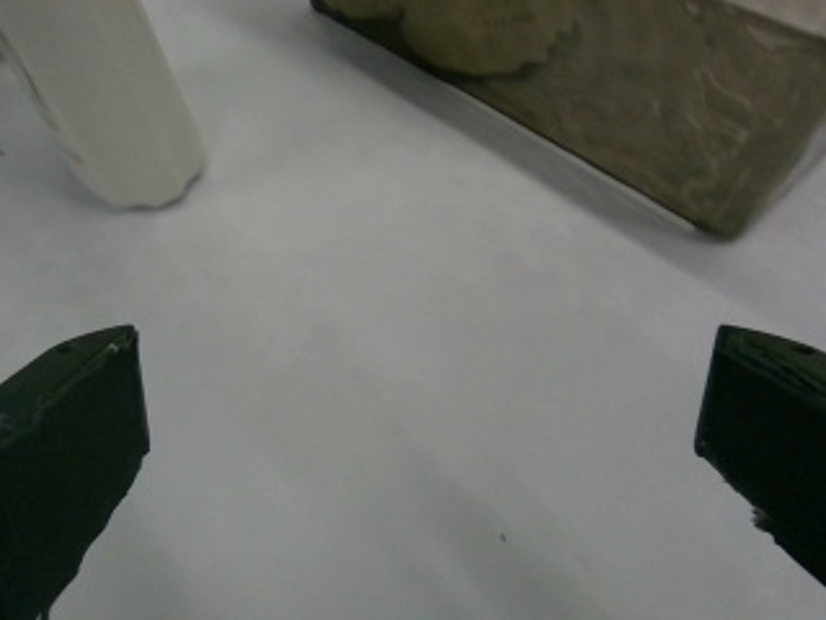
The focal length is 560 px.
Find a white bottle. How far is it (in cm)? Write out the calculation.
Pixel: (101, 107)
Opposite edges: (45, 117), (159, 48)
Apparent span = √((159 - 45)² + (117 - 48)²) = 133 px
Physical span ≈ 4.9 cm
Depth = focal length · physical span / apparent span = 560 · 4.9 / 133 = 20.6 cm
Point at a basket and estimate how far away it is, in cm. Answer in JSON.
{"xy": [654, 107], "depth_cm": 19.1}
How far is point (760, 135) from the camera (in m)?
0.17
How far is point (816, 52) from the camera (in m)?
0.15
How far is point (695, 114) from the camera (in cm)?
18.2
